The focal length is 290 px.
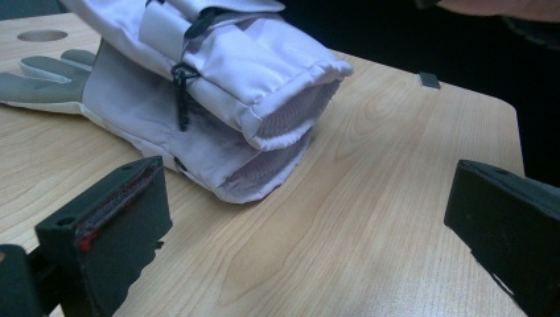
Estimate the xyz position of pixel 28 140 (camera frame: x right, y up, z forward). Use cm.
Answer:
(-17.1, 1.2, 19.3)

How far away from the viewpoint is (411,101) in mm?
309

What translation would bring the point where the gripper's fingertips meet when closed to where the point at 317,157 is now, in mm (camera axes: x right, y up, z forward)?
(18, 8, 99)

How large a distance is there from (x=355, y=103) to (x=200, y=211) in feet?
0.648

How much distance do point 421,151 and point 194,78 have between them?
0.611 feet

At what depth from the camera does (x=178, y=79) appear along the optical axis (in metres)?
0.147

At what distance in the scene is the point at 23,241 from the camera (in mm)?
135

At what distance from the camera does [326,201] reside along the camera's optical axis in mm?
178

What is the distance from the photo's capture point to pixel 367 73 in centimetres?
36.1

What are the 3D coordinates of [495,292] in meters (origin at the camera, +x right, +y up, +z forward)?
(0.106, -0.066, 0.140)

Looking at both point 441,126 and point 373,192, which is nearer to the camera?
point 373,192

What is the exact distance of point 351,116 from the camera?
268 millimetres

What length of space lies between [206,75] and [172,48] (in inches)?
0.98

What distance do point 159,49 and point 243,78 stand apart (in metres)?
0.052

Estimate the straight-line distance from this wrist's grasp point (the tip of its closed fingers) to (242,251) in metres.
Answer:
0.057

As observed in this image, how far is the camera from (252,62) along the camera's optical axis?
0.482 ft

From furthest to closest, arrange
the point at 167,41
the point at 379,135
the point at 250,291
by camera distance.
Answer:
the point at 379,135 → the point at 167,41 → the point at 250,291

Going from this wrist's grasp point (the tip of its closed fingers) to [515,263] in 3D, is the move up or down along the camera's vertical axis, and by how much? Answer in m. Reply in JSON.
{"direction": "down", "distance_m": 0.019}

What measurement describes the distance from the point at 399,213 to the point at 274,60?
0.118m

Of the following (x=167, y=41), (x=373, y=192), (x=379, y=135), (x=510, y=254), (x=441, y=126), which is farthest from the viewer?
(x=441, y=126)

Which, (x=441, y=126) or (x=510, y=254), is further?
(x=441, y=126)

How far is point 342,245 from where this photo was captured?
0.504 feet

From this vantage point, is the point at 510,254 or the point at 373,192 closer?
the point at 510,254

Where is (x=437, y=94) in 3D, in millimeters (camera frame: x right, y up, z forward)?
(183, 75, 331)

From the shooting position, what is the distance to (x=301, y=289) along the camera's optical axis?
131 millimetres

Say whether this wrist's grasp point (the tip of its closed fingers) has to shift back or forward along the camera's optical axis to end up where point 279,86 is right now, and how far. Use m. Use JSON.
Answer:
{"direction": "forward", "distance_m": 0.032}

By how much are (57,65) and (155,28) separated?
0.152 meters
